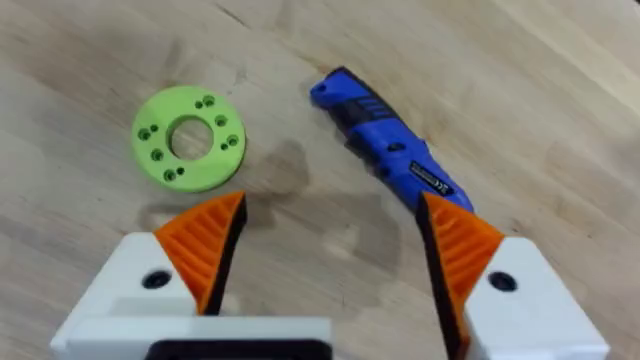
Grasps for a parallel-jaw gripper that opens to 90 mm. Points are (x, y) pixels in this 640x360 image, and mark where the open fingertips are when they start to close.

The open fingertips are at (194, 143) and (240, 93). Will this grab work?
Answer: Yes

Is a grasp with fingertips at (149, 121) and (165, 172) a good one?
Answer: No

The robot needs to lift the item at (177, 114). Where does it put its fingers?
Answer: [[133, 176], [189, 142]]

